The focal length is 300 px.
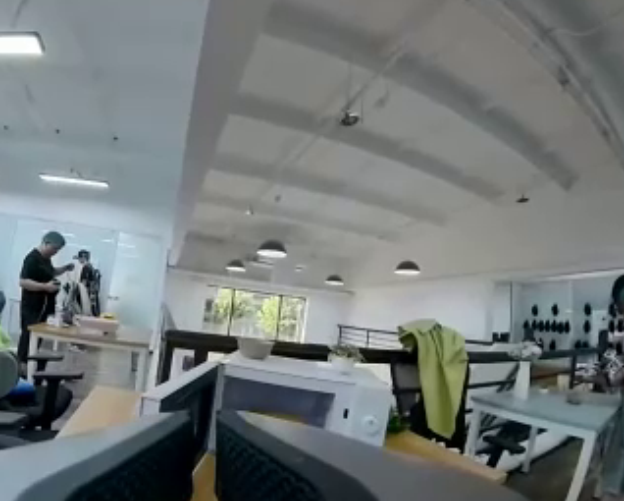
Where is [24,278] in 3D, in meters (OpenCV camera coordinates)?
(-2.759, 0.249, 1.986)

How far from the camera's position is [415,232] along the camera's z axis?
6.778 metres

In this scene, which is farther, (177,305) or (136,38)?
(177,305)

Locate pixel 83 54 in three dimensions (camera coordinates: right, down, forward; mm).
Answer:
(-2115, -2081, 2083)

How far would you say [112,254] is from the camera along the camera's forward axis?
172.73 inches

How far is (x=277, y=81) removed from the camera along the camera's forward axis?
9.760 ft

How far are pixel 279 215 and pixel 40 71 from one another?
4671 mm

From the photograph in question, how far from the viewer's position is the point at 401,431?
102.8 centimetres

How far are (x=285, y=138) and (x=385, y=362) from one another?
3260 mm

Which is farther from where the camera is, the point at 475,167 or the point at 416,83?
the point at 475,167

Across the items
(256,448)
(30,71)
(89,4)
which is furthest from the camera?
(30,71)

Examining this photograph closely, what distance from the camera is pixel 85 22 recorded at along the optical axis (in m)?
1.771

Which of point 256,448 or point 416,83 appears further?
point 416,83

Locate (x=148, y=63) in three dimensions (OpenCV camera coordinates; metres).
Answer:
(-1.530, -1.970, 2.440)

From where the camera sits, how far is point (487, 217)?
5.655 m

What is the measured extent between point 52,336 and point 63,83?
2.902 meters

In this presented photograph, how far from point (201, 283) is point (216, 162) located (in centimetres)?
278.6

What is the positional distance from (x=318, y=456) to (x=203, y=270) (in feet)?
20.886

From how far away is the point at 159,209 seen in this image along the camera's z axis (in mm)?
4939

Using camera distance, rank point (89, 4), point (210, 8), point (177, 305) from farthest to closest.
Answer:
1. point (177, 305)
2. point (89, 4)
3. point (210, 8)

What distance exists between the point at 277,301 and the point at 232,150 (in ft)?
11.390

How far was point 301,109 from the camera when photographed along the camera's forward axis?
11.286ft

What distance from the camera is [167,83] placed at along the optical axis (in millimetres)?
2760
